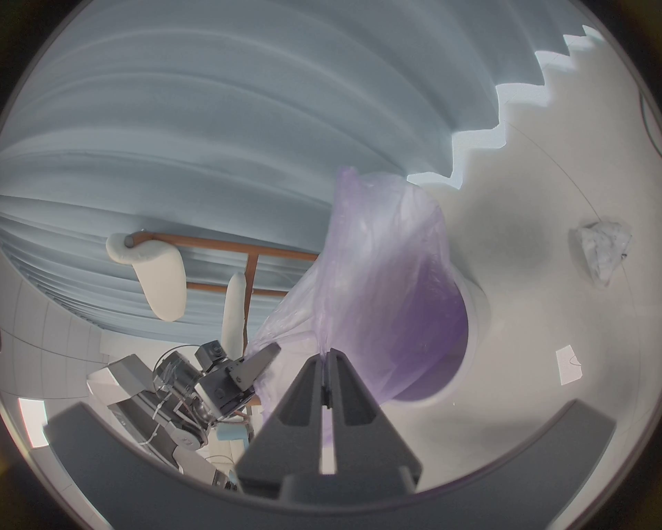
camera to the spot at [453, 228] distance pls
0.379m.
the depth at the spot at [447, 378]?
0.164m.
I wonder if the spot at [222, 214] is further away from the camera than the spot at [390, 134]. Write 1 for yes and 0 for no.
1
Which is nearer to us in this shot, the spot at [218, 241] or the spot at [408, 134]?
The spot at [408, 134].
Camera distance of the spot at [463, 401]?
0.276m.
